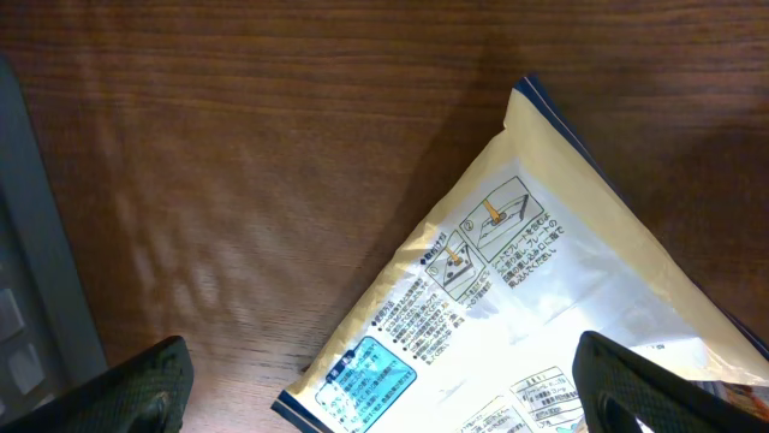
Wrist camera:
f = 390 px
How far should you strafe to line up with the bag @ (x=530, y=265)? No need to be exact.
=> right by 5 cm
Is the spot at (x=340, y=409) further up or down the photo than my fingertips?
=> down
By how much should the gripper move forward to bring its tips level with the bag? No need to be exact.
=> 5 cm
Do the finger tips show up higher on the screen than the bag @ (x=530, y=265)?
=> no
